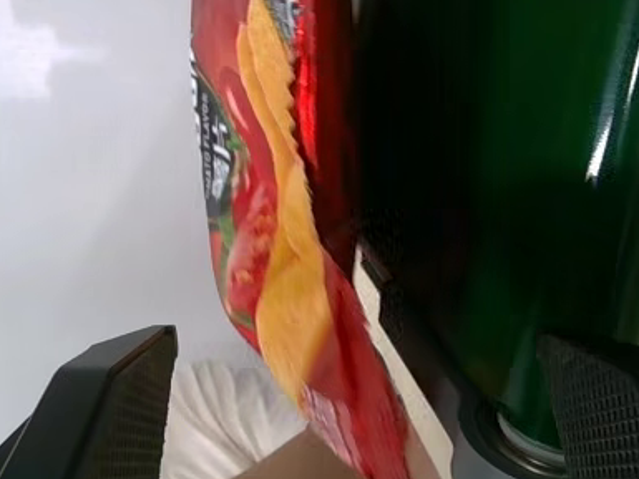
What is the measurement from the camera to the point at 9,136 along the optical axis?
87.1 centimetres

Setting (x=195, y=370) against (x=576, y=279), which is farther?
(x=195, y=370)

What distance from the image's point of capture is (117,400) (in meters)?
0.075

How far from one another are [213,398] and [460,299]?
730 mm

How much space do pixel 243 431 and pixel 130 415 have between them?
74.6 cm

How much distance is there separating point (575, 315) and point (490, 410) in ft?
0.080

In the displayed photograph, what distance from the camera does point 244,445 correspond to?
787 mm

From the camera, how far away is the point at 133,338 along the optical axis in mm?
94

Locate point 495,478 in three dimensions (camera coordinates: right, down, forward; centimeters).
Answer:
(2.8, 3.8, 10.3)

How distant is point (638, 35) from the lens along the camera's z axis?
85 mm

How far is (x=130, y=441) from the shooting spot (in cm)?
7.8

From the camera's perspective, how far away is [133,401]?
80 millimetres

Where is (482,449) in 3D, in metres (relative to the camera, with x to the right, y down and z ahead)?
(0.027, 0.035, 0.106)

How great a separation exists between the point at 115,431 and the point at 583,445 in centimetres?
6.1

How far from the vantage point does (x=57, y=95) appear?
0.867 m

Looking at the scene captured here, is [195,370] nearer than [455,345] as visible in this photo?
No

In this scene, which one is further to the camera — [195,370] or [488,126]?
[195,370]

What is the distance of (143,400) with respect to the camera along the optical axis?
8.5 cm

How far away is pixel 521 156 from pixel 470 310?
0.102 feet

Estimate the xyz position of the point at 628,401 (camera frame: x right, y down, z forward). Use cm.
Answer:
(3.7, 1.9, 7.7)
